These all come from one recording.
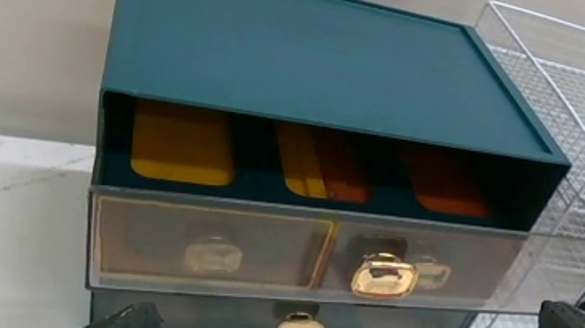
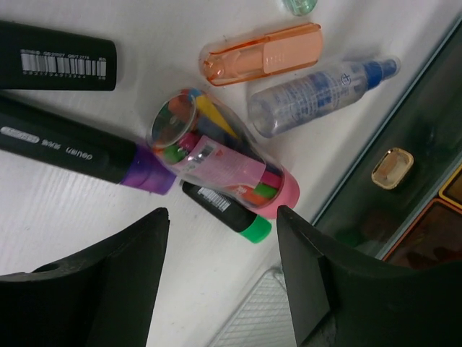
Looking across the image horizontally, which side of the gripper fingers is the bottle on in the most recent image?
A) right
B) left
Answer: A
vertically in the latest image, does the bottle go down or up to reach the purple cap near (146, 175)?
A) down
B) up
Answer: A
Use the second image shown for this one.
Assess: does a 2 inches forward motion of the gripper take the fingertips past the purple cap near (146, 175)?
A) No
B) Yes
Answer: B
